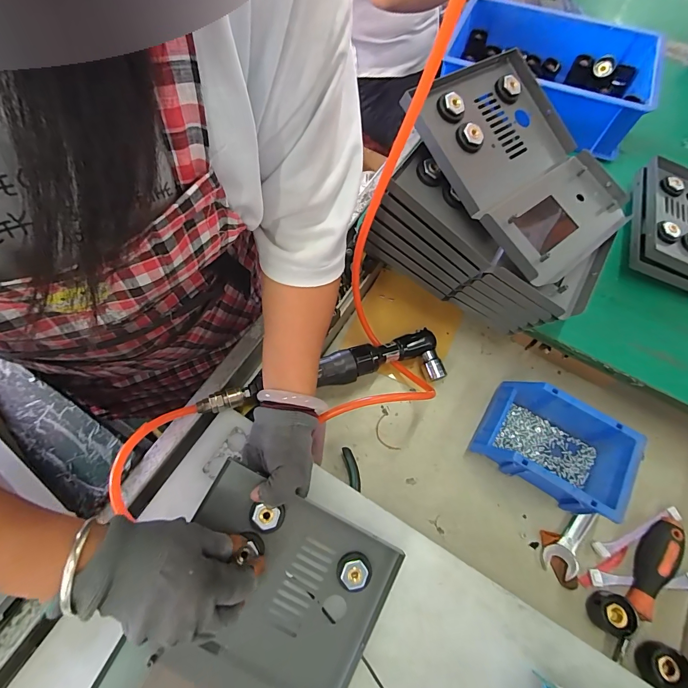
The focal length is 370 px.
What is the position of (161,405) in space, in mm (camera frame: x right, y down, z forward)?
(-296, 100, 595)

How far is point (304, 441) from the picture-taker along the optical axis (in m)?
0.33

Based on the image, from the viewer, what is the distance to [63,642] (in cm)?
32.3

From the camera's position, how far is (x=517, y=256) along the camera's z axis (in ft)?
1.15

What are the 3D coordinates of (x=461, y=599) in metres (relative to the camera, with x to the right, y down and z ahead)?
(0.109, 0.237, 0.339)

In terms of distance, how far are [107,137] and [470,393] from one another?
1.541 ft

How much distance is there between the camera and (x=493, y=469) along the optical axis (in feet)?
1.52

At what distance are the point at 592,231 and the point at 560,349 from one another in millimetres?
139

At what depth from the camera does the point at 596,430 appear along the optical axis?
43.3cm

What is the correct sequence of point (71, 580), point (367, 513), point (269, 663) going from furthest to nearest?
point (367, 513) > point (269, 663) > point (71, 580)

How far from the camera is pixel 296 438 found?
1.076 ft

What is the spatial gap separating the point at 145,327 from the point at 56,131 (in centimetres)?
19.4

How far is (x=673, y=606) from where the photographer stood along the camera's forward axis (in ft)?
1.32

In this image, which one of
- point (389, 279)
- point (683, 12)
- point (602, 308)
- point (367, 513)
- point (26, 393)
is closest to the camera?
point (367, 513)

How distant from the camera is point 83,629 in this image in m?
0.33

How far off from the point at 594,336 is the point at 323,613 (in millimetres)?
416

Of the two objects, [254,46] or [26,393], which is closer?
[254,46]

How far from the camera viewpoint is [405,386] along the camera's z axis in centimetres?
49.7

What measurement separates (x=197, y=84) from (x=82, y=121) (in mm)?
55

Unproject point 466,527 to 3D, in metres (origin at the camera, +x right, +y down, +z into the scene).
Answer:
(0.144, 0.215, 0.429)

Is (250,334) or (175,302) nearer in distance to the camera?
(175,302)

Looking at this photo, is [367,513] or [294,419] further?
[367,513]

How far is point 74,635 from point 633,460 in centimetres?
57.7
